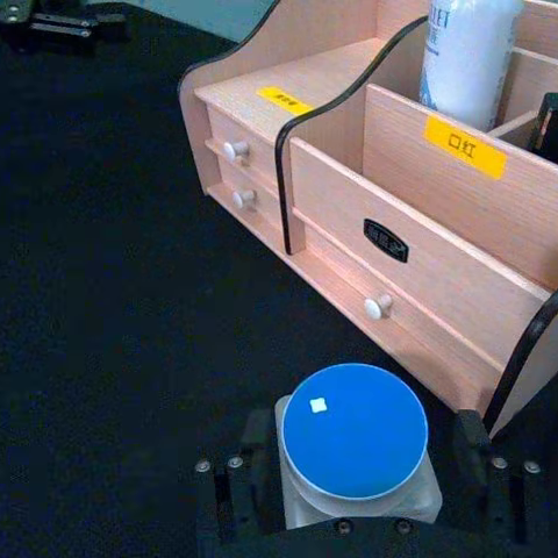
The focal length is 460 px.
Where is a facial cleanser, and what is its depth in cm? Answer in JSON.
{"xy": [467, 59], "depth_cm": 22.3}
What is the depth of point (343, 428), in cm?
15.9
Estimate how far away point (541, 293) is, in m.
0.165
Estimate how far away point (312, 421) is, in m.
0.162
